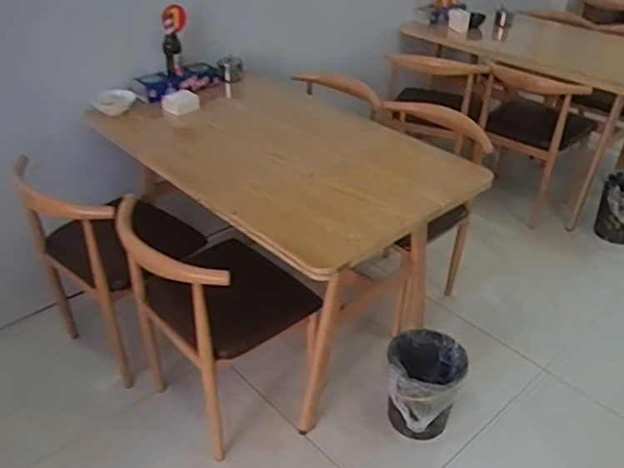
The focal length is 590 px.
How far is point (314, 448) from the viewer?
1.660 m

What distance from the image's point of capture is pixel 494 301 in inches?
86.97

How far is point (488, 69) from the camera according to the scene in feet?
7.862

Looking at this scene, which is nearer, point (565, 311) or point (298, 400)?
point (298, 400)

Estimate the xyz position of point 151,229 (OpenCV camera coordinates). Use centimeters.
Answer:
(-39.8, -1.1, 146.3)

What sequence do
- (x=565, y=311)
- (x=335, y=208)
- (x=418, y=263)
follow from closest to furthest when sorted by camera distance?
(x=335, y=208) < (x=418, y=263) < (x=565, y=311)

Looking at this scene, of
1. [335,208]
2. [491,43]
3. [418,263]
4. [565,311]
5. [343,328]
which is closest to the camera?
[335,208]

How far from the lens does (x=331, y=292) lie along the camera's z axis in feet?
4.914

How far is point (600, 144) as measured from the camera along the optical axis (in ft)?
7.726

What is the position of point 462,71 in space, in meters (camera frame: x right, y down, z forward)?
(0.606, -0.655, 2.373)

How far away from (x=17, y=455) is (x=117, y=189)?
2.593 ft

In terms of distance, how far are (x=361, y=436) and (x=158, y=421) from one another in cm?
58.6

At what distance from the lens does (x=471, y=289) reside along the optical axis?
228.3 cm

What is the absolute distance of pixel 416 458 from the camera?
1.619 metres

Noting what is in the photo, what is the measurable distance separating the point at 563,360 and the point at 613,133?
1.015 m

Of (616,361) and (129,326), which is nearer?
(129,326)

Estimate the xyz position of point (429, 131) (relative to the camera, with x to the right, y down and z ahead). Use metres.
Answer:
(0.479, -0.419, 2.407)

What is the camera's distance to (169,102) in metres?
1.733

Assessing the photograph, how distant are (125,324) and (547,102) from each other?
6.673 ft

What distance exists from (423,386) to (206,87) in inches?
44.36

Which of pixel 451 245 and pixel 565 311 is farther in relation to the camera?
pixel 565 311

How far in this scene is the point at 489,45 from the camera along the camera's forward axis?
2727 mm

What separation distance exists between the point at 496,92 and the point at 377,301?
1.289 meters
